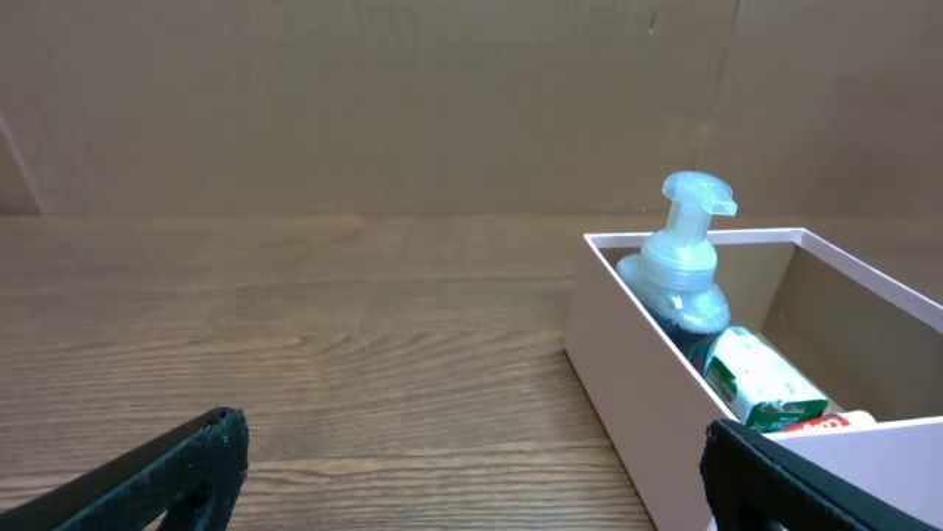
1. how far left or right do the fingers have to go to be in line with the box at (846, 322)
Use a full sentence.
The TCP must translate sideways to align with the box at (846, 322), by 268 millimeters right.
